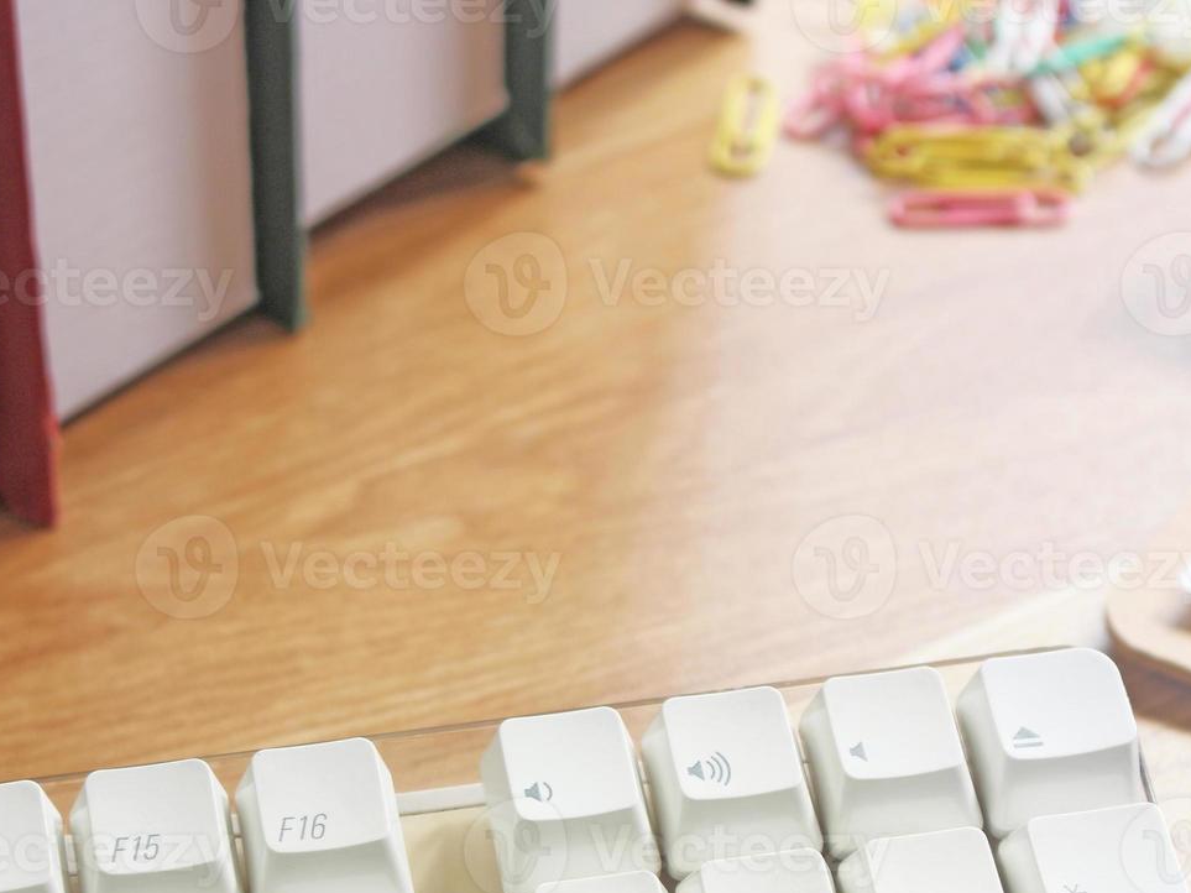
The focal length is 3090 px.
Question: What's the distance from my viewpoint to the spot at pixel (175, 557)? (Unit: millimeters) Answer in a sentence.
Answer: The camera is separated from the spot at pixel (175, 557) by 378 millimetres.

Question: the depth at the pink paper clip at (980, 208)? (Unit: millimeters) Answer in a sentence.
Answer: The z-distance from the camera to the pink paper clip at (980, 208) is 434 millimetres.

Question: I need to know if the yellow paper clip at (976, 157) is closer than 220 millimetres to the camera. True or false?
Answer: false

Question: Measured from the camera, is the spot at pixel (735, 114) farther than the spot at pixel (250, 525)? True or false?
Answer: true

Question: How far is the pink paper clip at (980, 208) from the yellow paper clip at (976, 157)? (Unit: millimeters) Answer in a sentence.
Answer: The distance separating the pink paper clip at (980, 208) and the yellow paper clip at (976, 157) is roughly 9 millimetres.

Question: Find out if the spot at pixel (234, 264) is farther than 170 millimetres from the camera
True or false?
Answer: true

